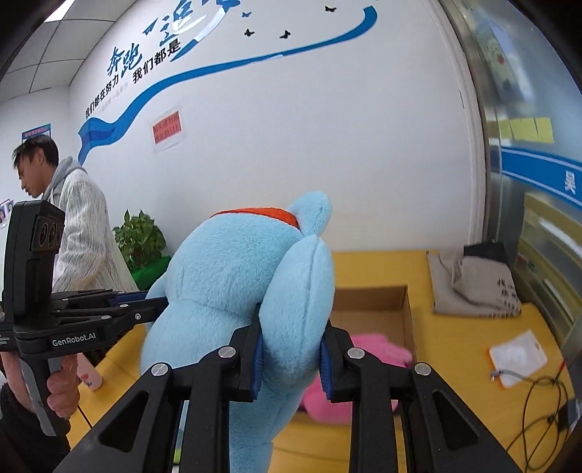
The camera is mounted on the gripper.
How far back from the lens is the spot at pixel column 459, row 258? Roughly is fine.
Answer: 0.58 m
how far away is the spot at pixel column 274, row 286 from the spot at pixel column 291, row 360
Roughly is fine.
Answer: 0.03 m
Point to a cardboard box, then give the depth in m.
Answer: column 407, row 309, 0.44 m
